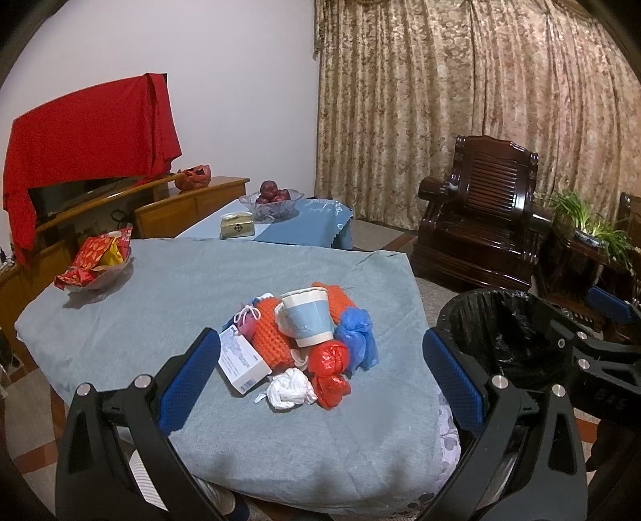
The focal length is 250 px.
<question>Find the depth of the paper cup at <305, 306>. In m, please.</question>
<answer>Around 0.313 metres</answer>
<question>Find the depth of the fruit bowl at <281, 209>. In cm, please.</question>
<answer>Around 91.2 centimetres</answer>
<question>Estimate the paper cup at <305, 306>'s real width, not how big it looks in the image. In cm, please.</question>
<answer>Around 5.8 centimetres</answer>
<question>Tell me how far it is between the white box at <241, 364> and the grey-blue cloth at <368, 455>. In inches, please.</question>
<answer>Around 7.7 inches</answer>
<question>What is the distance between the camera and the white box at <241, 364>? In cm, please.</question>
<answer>Around 29.2 centimetres</answer>
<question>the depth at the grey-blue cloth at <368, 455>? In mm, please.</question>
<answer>Around 213 millimetres</answer>
